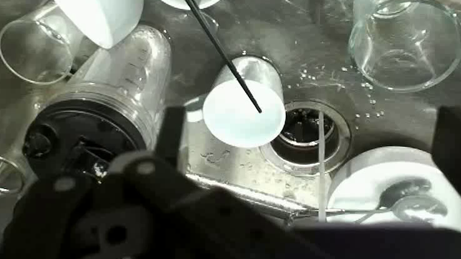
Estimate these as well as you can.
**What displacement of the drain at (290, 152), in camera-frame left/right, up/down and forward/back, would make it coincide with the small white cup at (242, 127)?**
6.7 centimeters left / 4.5 centimeters up / 11.0 centimeters back

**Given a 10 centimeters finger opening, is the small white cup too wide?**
no

